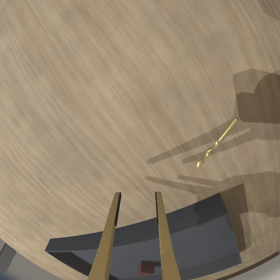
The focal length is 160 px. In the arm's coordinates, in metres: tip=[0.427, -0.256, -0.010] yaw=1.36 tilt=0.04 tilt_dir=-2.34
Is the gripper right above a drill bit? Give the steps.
Drill bit: at (218, 140)
Where the gripper would land: (140, 171)
Gap right in the picture ≈ 0.071 m
Gap up in the picture ≈ 0.035 m
Picture right, in the arm's axes = (cos(yaw), sin(yaw)) = (cos(1.36), sin(1.36)) = (0.209, 0.978)
Picture up, in the arm's axes = (-sin(yaw), cos(yaw)) = (-0.978, 0.209)
Move = gap right × picture right + gap up × picture up = 0.071 × (0.209, 0.978) + 0.035 × (-0.978, 0.209) = (-0.019, 0.077) m
Target = tip + move = (0.427, -0.256) + (-0.019, 0.077) = (0.408, -0.179) m
Distance to move = √((-0.019)² + 0.077²) = 0.079 m
Lined up (within 0.02 m)? 0.079 ≥ 0.02, so no
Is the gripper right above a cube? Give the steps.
Cube: at (146, 269)
Where the gripper would land: (140, 171)
Gap right in the picture ≈ -0.002 m
Gap up in the picture ≈ -0.212 m
Picture right, in the arm's axes = (cos(yaw), sin(yaw)) = (cos(1.36), sin(1.36)) = (0.209, 0.978)
Picture up, in the arm's axes = (-sin(yaw), cos(yaw)) = (-0.978, 0.209)
Move = gap right × picture right + gap up × picture up = -0.002 × (0.209, 0.978) + (-0.212) × (-0.978, 0.209) = (0.207, -0.046) m
Target = tip + move = (0.427, -0.256) + (0.207, -0.046) = (0.634, -0.302) m
Distance to move = √(0.207² + (-0.046)²) = 0.212 m
Lined up (within 0.02 m)? 0.212 ≥ 0.02, so no
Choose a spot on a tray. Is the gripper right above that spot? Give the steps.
Tray: at (188, 246)
Where the gripper would land: (140, 171)
Gap right in the picture ≈ 0.068 m
Gap up in the picture ≈ -0.153 m
Picture right, in the arm's axes = (cos(yaw), sin(yaw)) = (cos(1.36), sin(1.36)) = (0.209, 0.978)
Picture up, in the arm's axes = (-sin(yaw), cos(yaw)) = (-0.978, 0.209)
Move = gap right × picture right + gap up × picture up = 0.068 × (0.209, 0.978) + (-0.153) × (-0.978, 0.209) = (0.164, 0.035) m
Target = tip + move = (0.427, -0.256) + (0.164, 0.035) = (0.591, -0.221) m
Distance to move = √(0.164² + 0.035²) = 0.168 m
Lined up (within 0.02 m)? 0.168 ≥ 0.02, so no
